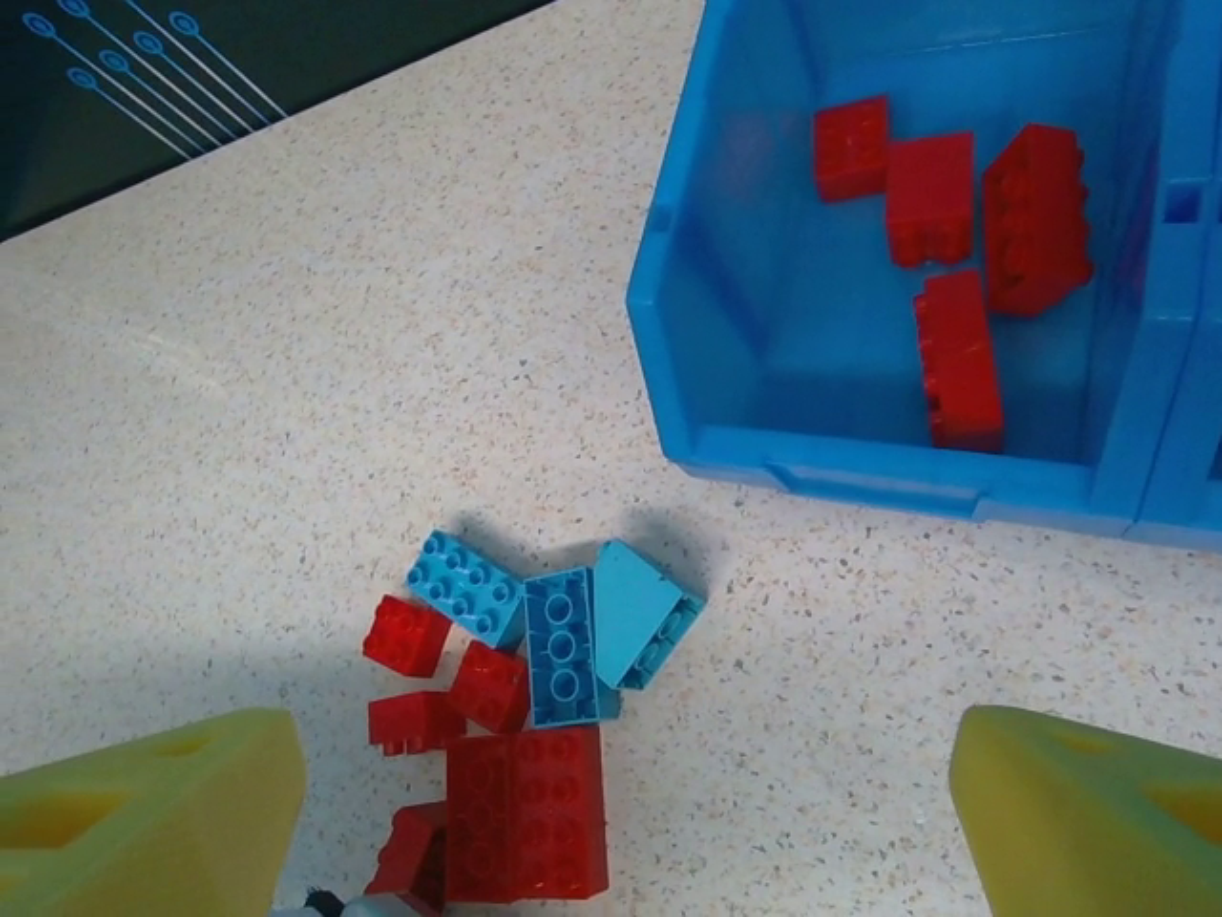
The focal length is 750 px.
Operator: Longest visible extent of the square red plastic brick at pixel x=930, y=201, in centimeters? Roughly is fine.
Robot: approximately 5 centimeters
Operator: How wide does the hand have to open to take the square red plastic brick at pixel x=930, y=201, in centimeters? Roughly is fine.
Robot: approximately 3 centimeters
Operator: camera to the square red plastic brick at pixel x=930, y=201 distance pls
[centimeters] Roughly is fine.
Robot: approximately 29 centimeters
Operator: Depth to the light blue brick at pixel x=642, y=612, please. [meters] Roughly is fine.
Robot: approximately 0.30 meters
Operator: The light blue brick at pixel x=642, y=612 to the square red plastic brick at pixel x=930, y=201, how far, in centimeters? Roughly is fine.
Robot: approximately 20 centimeters
